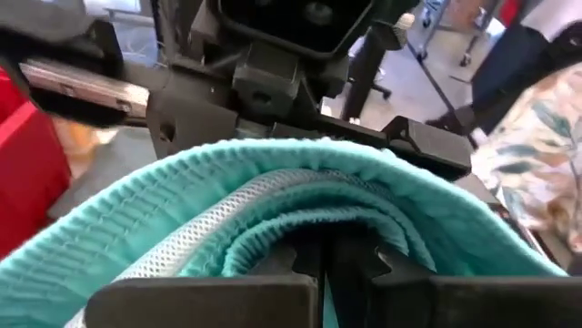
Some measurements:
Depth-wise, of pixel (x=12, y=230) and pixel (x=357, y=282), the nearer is pixel (x=357, y=282).
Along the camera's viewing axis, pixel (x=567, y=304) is 4 centimeters out.
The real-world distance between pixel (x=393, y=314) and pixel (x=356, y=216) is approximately 4 centimeters.
